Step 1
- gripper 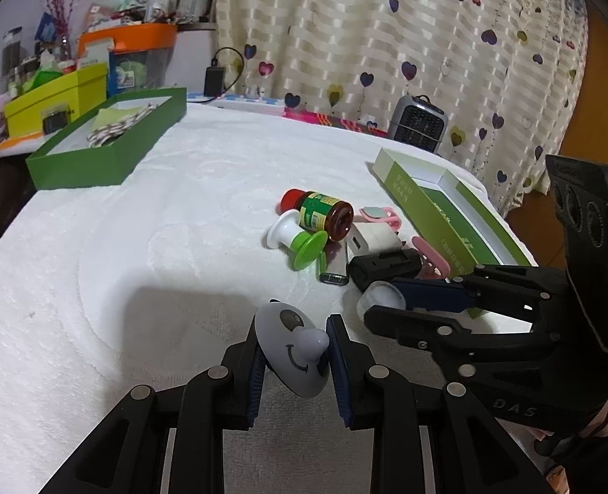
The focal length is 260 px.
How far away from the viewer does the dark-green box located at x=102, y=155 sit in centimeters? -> Roughly 17.1 cm from the viewpoint.
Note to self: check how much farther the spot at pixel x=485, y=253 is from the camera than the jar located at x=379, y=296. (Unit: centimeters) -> 12.9 cm farther.
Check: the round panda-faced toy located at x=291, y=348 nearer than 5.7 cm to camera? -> no
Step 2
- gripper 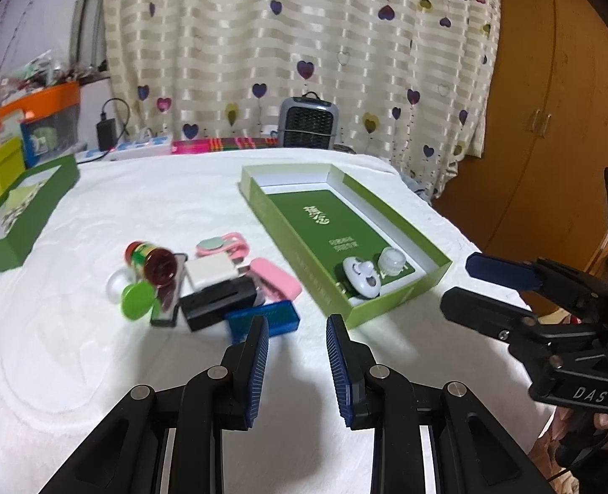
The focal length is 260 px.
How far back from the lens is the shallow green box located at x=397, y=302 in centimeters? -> About 21.6 cm.
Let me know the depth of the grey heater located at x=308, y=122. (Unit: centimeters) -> It's 47.0 cm away.
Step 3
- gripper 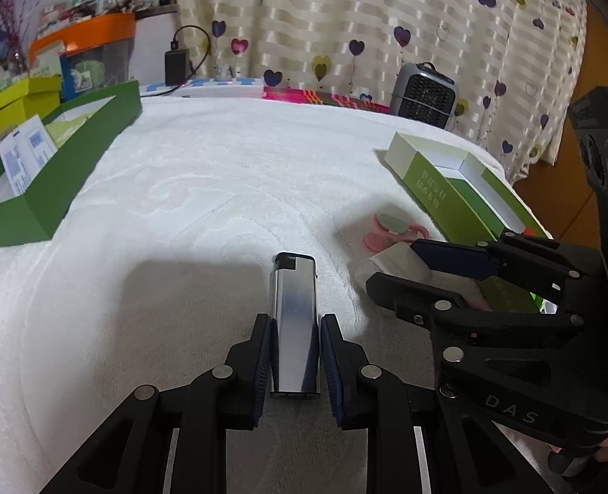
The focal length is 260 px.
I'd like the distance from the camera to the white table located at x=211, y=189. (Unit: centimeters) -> I'd say 17.9 cm.
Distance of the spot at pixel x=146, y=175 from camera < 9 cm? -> no
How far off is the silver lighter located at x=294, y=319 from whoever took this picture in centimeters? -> Looks like 11.9 cm.
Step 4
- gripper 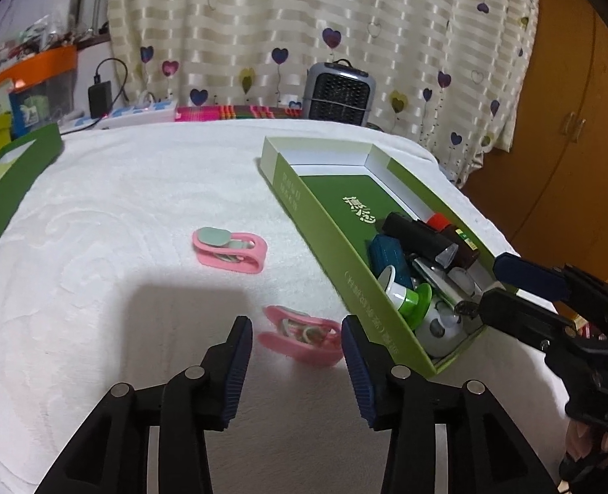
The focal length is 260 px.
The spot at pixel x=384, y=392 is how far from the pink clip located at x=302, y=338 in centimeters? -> Just about 7.5 cm.
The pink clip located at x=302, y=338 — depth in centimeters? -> Close to 13.7 cm.
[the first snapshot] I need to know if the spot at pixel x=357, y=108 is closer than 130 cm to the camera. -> yes
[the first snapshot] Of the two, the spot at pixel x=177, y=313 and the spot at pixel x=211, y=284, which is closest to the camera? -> Closer: the spot at pixel x=177, y=313
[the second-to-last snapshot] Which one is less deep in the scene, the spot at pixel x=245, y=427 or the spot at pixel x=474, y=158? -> The spot at pixel x=245, y=427 is nearer.
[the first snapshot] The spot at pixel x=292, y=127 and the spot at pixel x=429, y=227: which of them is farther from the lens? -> The spot at pixel x=292, y=127 is further away.
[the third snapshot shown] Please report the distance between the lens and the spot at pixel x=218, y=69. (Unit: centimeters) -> Maybe 50.1 cm.
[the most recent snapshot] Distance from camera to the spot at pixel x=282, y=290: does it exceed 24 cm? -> no
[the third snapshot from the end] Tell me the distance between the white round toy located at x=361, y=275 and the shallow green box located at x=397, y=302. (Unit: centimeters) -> Approximately 4.2 cm.
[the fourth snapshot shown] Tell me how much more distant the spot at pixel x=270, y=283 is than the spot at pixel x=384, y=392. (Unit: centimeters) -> Around 9.9 cm, I think.
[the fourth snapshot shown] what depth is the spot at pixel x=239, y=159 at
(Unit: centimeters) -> Around 27.2 cm.
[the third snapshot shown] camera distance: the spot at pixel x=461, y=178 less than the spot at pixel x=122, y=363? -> no
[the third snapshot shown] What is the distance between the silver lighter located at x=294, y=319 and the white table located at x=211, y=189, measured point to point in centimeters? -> Somewhere around 11.6 cm.
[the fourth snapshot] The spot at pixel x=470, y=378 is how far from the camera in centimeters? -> The spot at pixel x=470, y=378 sits about 13.7 cm away.
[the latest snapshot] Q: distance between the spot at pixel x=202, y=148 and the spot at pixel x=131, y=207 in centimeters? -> ~12.5 cm
